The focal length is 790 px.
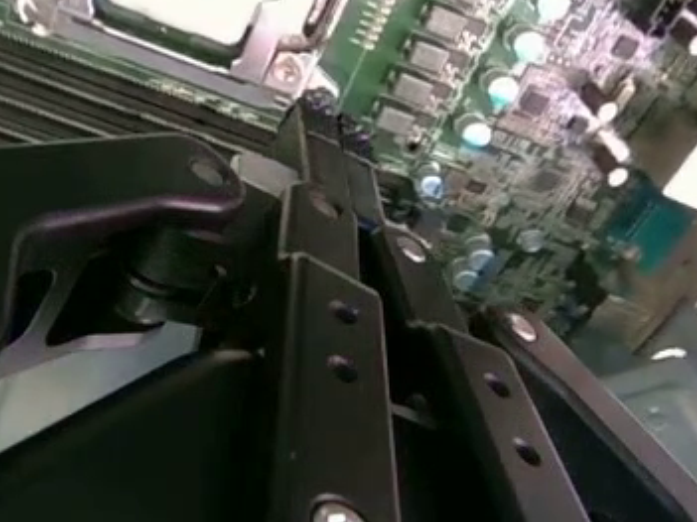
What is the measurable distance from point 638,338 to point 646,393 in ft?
0.110

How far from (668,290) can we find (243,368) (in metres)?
0.189

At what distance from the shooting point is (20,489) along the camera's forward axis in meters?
0.061

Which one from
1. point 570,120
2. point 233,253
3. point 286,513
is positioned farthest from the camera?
point 570,120

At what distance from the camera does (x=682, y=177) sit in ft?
0.707

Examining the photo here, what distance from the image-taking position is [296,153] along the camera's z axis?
14.2cm

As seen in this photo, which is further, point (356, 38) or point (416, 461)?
point (356, 38)

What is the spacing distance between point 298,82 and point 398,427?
0.473 feet

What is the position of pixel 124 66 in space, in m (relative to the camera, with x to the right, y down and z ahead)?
(-0.064, -0.055, 0.216)

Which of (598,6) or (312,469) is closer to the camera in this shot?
(312,469)

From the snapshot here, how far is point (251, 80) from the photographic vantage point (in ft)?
0.703

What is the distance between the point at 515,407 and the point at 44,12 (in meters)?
0.170

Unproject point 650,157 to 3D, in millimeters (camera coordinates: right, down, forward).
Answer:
(84, -29, 230)

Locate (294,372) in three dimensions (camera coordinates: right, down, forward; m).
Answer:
(-0.005, 0.011, 0.079)

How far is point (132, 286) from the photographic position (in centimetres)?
10.5

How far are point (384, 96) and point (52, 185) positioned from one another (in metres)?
0.150

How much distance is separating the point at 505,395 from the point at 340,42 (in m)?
0.143

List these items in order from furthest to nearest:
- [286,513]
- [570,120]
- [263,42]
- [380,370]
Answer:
[570,120] > [263,42] > [380,370] > [286,513]

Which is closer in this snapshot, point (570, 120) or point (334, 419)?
point (334, 419)

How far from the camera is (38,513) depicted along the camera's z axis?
0.060 m

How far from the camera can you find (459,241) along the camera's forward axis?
25.8 cm

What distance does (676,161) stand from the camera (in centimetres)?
21.7

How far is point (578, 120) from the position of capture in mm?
234
